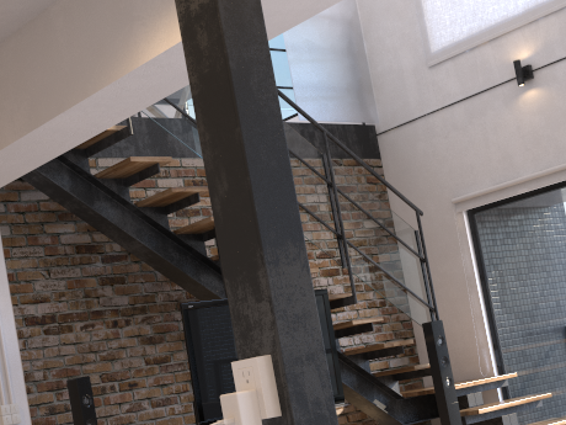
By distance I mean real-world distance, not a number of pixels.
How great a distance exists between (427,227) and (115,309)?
2959 millimetres

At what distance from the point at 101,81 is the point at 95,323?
2941 mm

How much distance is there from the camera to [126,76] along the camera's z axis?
13.9 ft

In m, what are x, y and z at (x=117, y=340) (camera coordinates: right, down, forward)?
(-1.08, 0.83, 7.04)

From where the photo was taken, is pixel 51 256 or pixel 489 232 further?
pixel 489 232

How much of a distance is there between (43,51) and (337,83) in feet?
15.2

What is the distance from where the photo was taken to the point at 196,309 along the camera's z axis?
6.32 metres

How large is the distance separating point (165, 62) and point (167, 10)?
22 cm

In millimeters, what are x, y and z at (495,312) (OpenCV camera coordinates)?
(1634, 775, 8553)

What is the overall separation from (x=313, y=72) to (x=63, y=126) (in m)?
4.34

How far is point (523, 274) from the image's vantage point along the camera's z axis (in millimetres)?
8374

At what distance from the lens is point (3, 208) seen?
670 cm

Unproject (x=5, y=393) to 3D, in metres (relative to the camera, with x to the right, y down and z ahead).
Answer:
(-1.67, 1.08, 6.40)

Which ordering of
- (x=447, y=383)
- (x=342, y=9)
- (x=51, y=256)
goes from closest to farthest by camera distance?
(x=51, y=256), (x=447, y=383), (x=342, y=9)

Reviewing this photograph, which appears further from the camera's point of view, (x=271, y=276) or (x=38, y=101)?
(x=38, y=101)

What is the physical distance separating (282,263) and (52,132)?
3.28 metres

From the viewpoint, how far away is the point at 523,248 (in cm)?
837

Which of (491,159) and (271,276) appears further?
(491,159)

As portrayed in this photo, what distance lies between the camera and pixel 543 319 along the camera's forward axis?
27.1ft

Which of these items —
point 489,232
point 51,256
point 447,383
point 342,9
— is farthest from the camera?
point 342,9

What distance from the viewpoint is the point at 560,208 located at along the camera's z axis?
8.15 m

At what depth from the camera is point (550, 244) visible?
821 cm

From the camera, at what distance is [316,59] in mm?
8915
